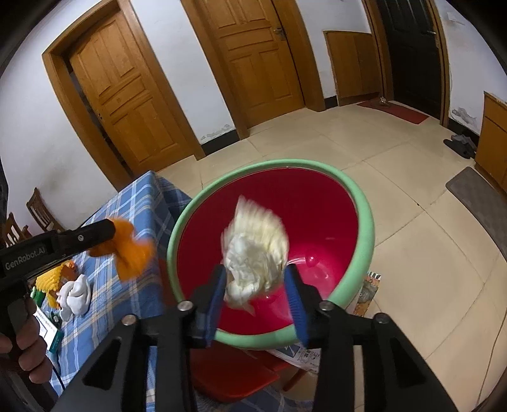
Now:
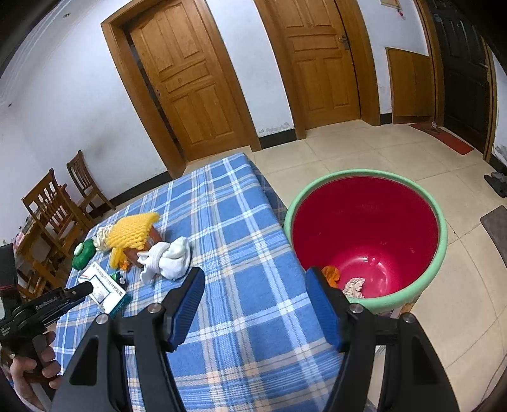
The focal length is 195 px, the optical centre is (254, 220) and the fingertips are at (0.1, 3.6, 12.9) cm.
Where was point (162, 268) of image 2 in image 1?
[69, 306]
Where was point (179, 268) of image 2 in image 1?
[80, 305]
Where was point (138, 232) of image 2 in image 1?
[51, 275]
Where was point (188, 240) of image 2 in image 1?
[88, 277]
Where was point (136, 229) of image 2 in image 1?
[50, 273]
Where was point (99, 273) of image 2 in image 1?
[38, 314]
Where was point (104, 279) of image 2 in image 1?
[42, 319]
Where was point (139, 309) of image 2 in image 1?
[67, 343]
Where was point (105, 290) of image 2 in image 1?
[44, 328]
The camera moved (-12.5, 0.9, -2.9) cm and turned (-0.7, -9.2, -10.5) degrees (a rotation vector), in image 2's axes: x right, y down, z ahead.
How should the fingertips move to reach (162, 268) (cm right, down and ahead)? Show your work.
Same point in image 1: (69, 306)
Lens distortion: too large to triangulate
Estimated depth ≈ 22.1 cm
Right of the camera ≈ -11.5 cm
Down from the camera ≈ 6.0 cm
From the fingertips = (right, down, depth) − fingertips = (-11.5, 6.0, 22.1) − (0.1, 3.6, 12.9) = (-11.6, 2.4, 9.2) cm
Between the fingers? no
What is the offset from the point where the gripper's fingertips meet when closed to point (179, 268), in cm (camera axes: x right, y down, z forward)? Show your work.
Same point in image 1: (80, 305)
Lens distortion: too large to triangulate
Estimated depth ≈ 22.7 cm
Right of the camera ≈ -9.4 cm
Down from the camera ≈ 6.0 cm
From the fingertips = (right, down, depth) − fingertips = (-9.4, 6.0, 22.7) − (0.1, 3.6, 12.9) = (-9.5, 2.4, 9.8) cm
Between the fingers? no
